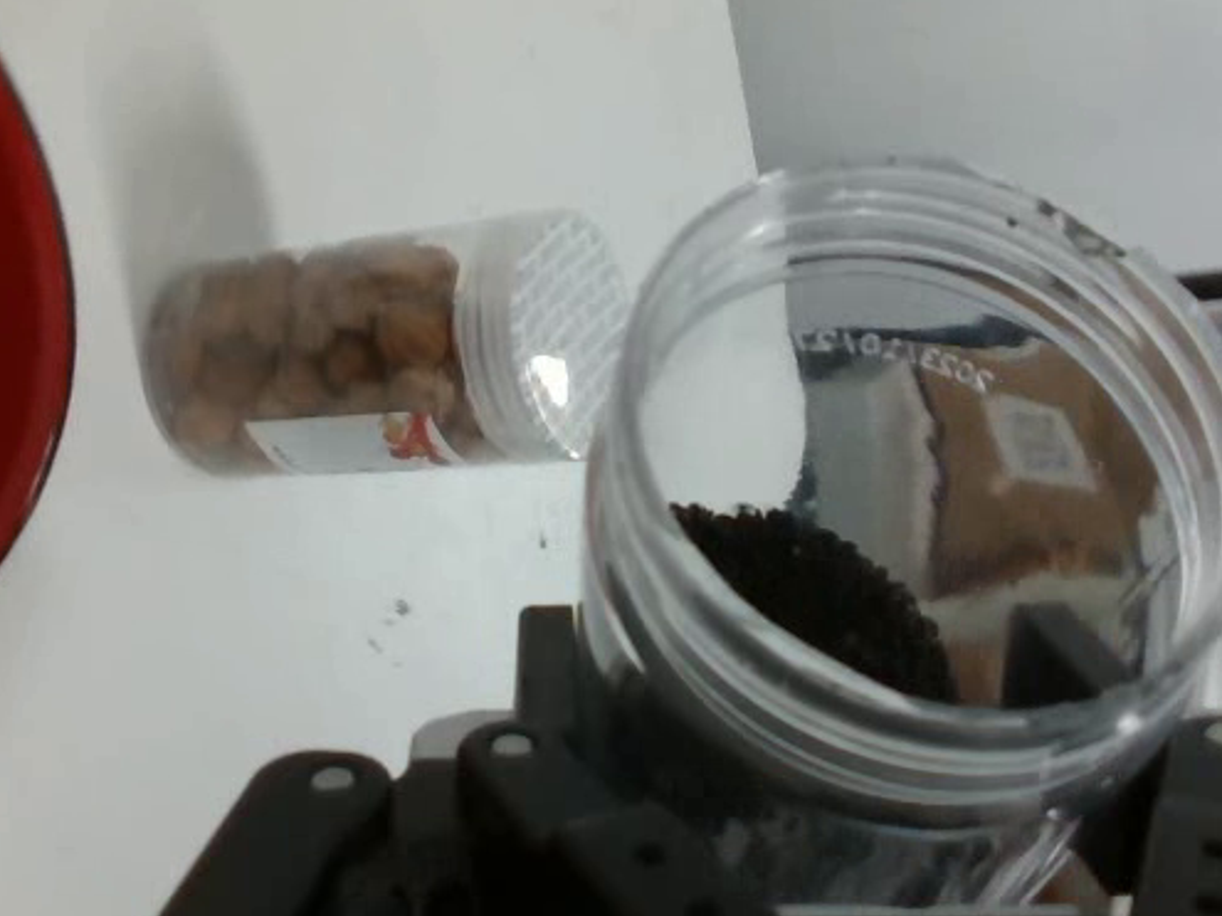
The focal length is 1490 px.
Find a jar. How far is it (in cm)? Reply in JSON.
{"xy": [457, 341], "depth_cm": 36.2}
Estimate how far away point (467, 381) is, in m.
0.363
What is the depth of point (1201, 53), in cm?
88.8
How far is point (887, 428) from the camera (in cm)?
18.8
